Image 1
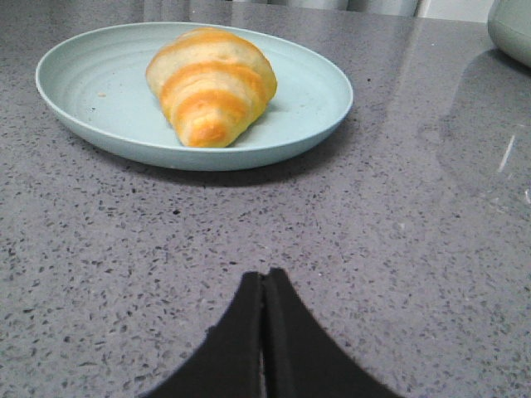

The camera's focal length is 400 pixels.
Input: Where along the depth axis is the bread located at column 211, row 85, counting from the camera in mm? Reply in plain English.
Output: About 233 millimetres.
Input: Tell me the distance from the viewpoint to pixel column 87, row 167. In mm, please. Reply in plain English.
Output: Roughly 220 millimetres from the viewpoint.
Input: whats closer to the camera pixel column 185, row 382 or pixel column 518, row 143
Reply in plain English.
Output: Pixel column 185, row 382 is the nearer one.
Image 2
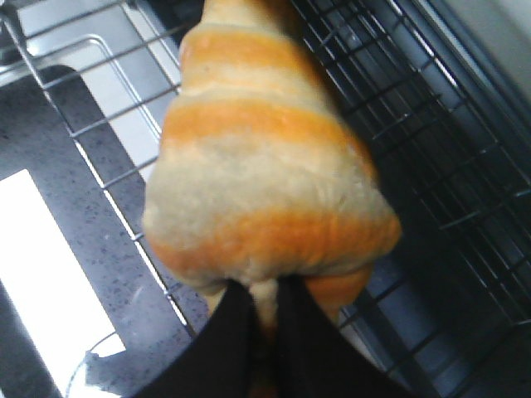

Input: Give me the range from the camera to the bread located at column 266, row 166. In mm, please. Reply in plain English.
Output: Close to 113 millimetres.
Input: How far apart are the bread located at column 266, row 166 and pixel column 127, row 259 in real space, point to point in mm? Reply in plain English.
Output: Estimated: 131 millimetres.
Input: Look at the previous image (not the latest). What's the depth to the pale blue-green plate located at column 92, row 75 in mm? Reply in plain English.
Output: About 293 millimetres from the camera.
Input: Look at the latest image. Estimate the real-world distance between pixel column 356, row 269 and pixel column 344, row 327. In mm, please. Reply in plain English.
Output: They're about 91 millimetres apart.
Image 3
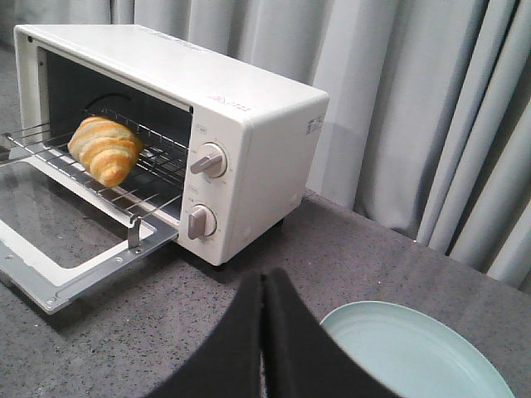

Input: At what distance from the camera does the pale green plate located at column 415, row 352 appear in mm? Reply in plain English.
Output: The camera is 439 millimetres from the pale green plate located at column 415, row 352.
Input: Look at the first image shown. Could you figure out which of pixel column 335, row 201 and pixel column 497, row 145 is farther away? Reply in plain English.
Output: Pixel column 497, row 145 is the more distant one.
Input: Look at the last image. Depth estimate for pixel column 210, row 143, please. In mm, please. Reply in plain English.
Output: Around 411 millimetres.
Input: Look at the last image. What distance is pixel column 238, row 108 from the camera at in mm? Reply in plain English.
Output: Depth: 409 millimetres.
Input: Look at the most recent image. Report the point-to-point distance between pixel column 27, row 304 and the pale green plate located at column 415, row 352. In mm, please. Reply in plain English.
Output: It comes to 398 millimetres.
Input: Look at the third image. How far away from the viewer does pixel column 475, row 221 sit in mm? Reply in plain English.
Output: Approximately 611 millimetres.
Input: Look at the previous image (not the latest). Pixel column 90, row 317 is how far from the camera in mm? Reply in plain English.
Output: I'd say 199 millimetres.
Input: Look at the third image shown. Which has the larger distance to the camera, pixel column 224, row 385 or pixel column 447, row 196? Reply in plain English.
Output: Pixel column 447, row 196.
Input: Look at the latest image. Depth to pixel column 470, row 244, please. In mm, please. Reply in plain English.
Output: It's roughly 622 millimetres from the lens.
